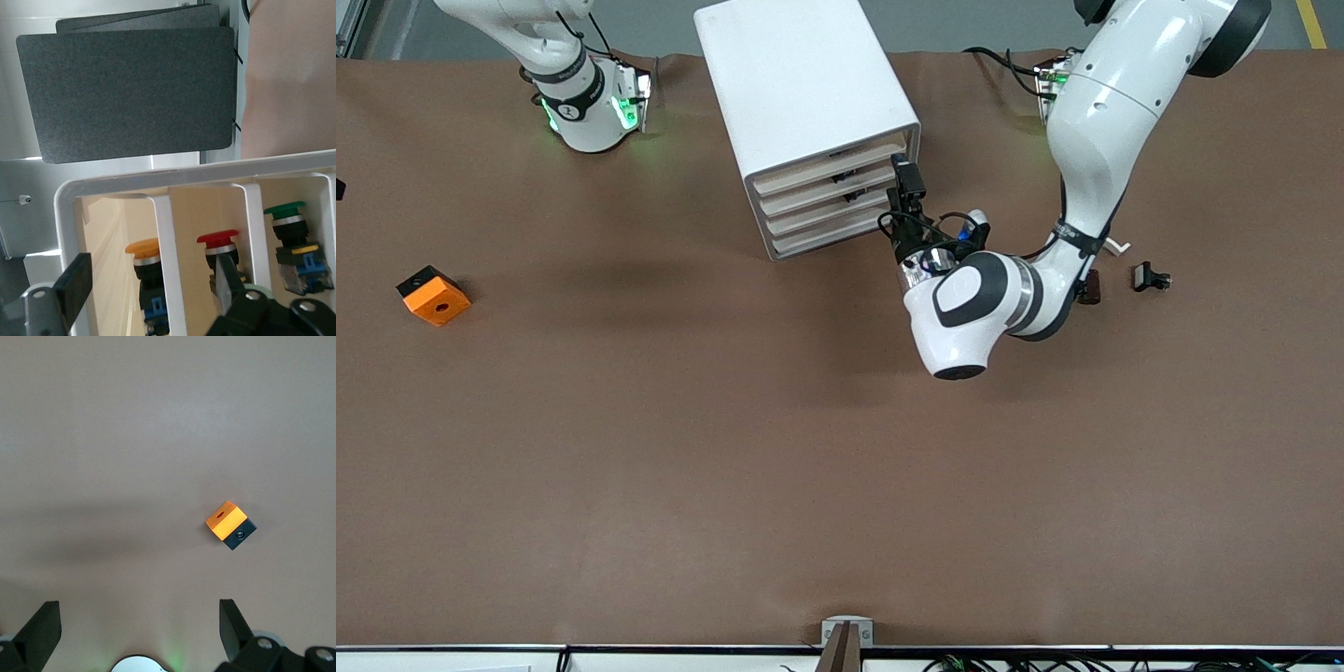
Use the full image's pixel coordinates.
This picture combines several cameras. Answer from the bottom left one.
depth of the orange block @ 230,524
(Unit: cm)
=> Looks like 56.5 centimetres.
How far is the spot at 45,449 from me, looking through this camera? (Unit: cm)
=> I'd estimate 58.8 centimetres.
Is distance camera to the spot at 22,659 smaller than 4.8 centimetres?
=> No
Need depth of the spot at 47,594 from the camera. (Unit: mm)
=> 649 millimetres.
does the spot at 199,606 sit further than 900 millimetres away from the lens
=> No
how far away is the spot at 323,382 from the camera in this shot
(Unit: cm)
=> About 59.5 centimetres from the camera.
